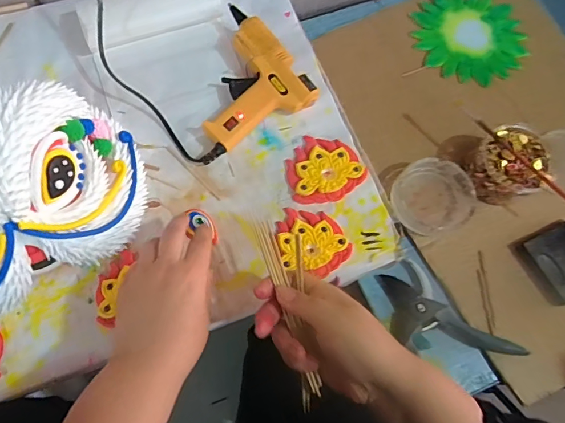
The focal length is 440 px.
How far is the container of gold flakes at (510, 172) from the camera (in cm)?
60.4
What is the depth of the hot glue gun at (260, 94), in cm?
48.0
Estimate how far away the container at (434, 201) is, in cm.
59.6
